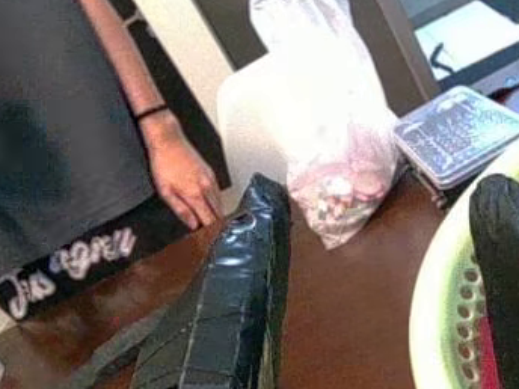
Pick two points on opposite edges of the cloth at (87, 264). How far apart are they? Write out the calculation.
Real span ≈ 5.8 cm
Endpoints: (75, 240), (96, 282)
Apparent span = √((96 − 75)² + (282 − 240)²) = 47 px
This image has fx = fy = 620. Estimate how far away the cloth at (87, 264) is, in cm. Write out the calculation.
Depth = focal length × real span / apparent span = 620 × 5.8 / 47 = 76.5 cm
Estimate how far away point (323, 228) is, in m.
0.56
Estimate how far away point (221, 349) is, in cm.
6.9
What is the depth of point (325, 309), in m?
0.47
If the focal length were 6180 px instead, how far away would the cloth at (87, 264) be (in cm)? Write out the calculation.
Depth = focal length × real span / apparent span = 6180 × 5.8 / 47 = 762.6 cm
